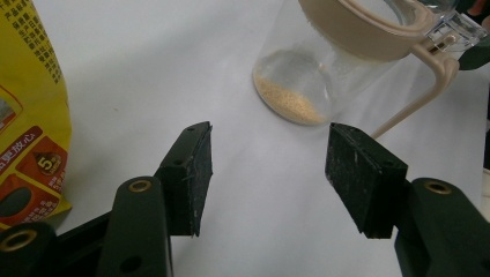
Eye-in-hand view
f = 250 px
> Determine the 3D coordinates of the jar in the camera frame, defined as x right, y down, z forward, and express them in centimeters.
3.8, -3.5, 17.2
> Along the camera axes (x right, y down, z forward), how far is the pouch from the camera in each direction? Give signed values in centimeters.
-7.8, -0.8, 9.0
> Please provide the camera-relative position of the little tan grain as an (x, y, z) triple in centimeters, using the convention x right, y down, z forward.
3.2, -2.5, 18.3
